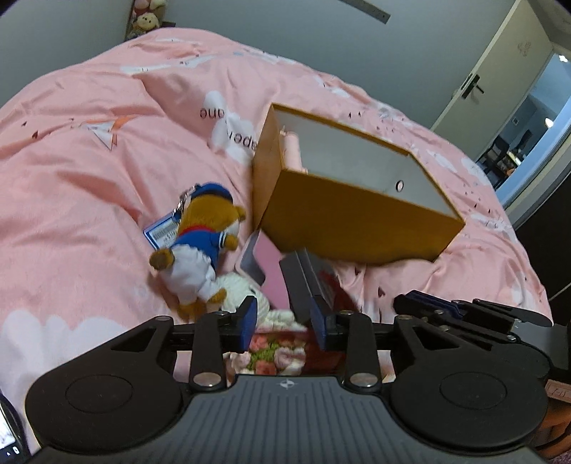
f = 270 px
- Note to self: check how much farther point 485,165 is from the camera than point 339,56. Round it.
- 72 inches
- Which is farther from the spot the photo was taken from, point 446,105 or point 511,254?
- Point 446,105
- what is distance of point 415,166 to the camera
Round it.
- 18 inches
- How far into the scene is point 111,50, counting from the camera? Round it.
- 18 inches
